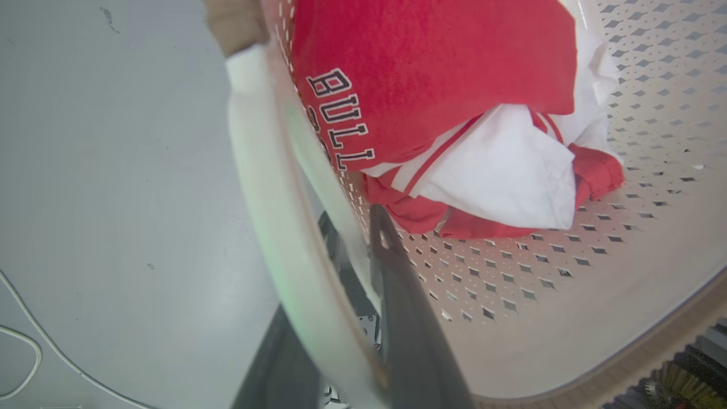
(1) How far off is pixel (103, 90) from whoever took this picture? Answer in cm.
Solution: 41.2
(2) How much distance separates the camera from pixel (88, 45)? Answer in cm.
Solution: 39.3
(3) What is the distance between pixel (180, 216) and pixel (88, 45), measured point to point? Answer in cm.
Solution: 28.8
(4) What depth does the camera see pixel (203, 69) at? Answer in cm.
Solution: 43.5
(5) Tell me the distance from the viewpoint to pixel (187, 120). Answer in cm.
Solution: 44.8
(6) How much distance separates the camera from pixel (126, 50)? Answer in cm.
Solution: 40.6
(7) Estimate the distance from the camera to pixel (79, 70). Answer in cm.
Solution: 39.8
